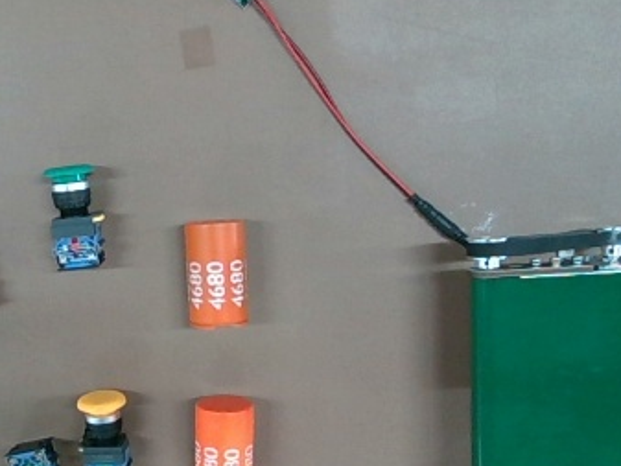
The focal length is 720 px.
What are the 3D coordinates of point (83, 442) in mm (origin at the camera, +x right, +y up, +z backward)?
(-179, -167, -539)

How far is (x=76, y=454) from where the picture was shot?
0.565 meters

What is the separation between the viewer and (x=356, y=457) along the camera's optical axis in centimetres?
58.5

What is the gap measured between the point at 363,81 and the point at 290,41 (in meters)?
0.063

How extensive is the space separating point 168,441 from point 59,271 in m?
0.166

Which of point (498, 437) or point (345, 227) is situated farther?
point (345, 227)

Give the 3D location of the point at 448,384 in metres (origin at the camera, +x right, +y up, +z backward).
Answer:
(0.109, -0.122, -0.586)

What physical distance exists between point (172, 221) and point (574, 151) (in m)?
0.311

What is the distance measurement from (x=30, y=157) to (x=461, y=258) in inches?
13.64

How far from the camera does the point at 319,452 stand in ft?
1.910

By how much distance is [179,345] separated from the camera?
56.6cm

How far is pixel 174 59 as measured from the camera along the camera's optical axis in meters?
0.544

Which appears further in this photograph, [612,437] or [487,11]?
[487,11]

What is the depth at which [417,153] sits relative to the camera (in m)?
0.568

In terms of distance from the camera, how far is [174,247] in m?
0.559

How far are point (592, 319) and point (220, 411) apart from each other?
0.272 metres

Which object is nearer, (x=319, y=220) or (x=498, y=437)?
(x=498, y=437)

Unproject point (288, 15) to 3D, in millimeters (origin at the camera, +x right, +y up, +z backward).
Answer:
(-18, 162, -549)

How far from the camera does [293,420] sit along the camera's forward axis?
0.578 meters

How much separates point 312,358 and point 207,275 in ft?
0.382

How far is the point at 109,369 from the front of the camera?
1.844 feet
